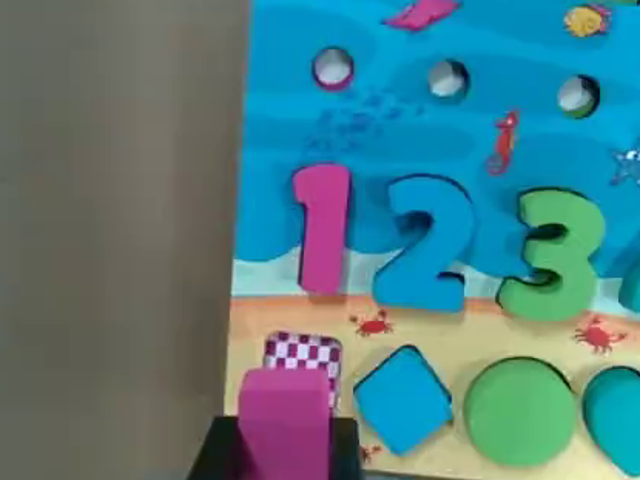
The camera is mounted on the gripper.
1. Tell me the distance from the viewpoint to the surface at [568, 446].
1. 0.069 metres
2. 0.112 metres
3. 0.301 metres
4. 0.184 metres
4
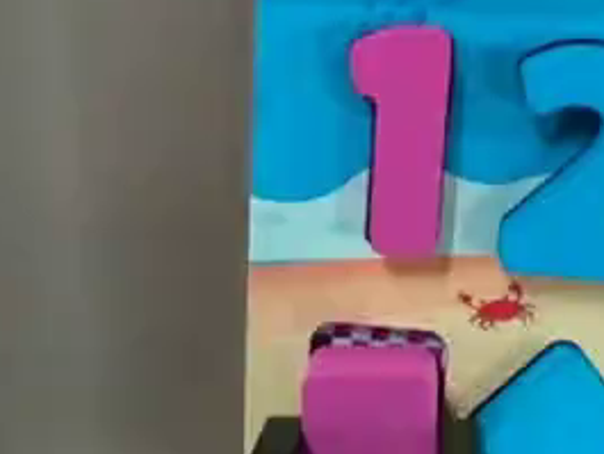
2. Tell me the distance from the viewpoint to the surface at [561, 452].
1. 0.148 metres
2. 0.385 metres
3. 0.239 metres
1
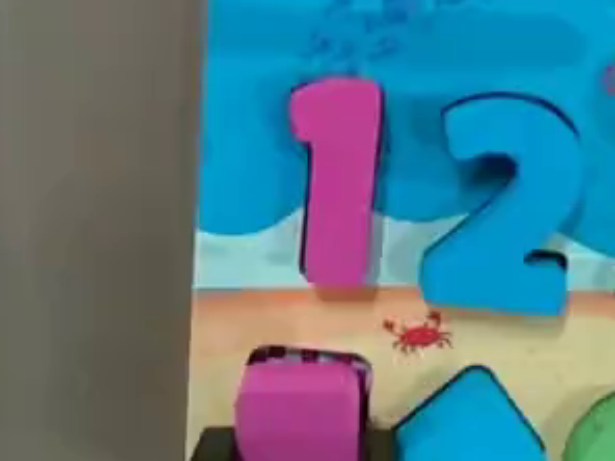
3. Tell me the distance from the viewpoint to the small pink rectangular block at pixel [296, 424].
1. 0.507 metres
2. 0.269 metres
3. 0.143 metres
3
